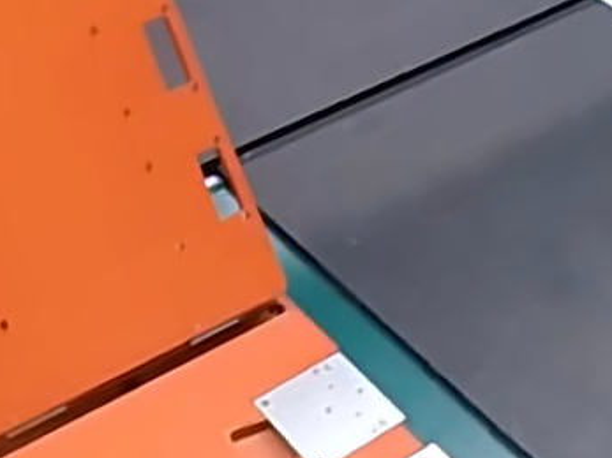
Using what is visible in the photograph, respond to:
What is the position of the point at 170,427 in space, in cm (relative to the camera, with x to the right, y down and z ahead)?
(-5.5, 8.0, 44.9)

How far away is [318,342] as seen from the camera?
1.594 feet

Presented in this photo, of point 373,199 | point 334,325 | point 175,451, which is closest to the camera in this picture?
point 175,451

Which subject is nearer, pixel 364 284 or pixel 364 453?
pixel 364 453

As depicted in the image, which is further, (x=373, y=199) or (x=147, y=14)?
(x=373, y=199)

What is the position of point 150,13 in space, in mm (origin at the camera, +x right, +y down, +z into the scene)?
(-65, -91, 466)

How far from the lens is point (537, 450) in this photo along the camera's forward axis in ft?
1.605

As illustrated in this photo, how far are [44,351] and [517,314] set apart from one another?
0.235m

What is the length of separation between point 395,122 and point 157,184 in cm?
22.4

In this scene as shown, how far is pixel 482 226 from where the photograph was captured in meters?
0.591

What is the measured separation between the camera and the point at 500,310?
548mm

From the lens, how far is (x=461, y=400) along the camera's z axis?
0.508 meters

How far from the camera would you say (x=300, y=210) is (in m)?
0.591

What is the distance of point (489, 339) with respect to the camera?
1.746 ft

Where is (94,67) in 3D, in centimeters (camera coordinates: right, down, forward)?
(-8.6, -6.6, 45.4)

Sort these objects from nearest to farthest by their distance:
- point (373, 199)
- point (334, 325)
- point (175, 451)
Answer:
point (175, 451) < point (334, 325) < point (373, 199)

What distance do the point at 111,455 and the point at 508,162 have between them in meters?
0.301

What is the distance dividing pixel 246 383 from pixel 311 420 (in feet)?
0.107

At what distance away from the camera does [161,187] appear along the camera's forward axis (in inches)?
18.27

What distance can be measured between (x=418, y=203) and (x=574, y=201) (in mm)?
87

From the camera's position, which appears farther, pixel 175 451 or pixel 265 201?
pixel 265 201

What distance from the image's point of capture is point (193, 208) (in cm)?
47.1

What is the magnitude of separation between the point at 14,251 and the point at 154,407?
8.6cm
